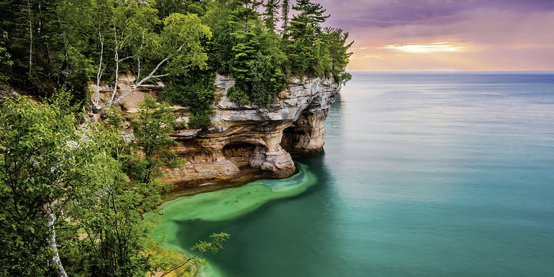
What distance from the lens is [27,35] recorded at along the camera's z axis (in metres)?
16.3

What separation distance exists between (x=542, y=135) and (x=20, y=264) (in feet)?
191

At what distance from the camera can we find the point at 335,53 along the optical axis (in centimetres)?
3569

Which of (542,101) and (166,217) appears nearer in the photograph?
(166,217)

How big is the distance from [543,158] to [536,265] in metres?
23.9

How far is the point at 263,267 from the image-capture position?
1538cm

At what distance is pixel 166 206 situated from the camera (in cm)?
2091

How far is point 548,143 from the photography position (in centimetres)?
3850

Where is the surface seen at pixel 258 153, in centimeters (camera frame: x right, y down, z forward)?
(-175, 148, 2734)

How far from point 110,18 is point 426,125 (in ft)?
169

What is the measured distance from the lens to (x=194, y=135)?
76.6 ft

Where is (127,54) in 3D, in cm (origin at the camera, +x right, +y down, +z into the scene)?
(-1200, -675, 2277)

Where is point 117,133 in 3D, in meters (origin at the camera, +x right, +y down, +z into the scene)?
(-5.18, -0.16, 9.20)

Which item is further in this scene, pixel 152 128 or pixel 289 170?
pixel 289 170

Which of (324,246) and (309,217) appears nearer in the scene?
(324,246)

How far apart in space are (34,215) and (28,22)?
51.3 ft

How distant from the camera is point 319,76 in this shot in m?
28.4

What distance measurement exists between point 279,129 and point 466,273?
17337 mm

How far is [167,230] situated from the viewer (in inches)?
715

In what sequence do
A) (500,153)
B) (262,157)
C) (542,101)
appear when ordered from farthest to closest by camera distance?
(542,101) > (500,153) > (262,157)

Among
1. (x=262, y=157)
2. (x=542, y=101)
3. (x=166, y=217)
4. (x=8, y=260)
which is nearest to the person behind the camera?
(x=8, y=260)

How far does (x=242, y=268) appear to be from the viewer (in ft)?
50.2

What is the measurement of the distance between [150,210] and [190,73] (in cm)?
1545
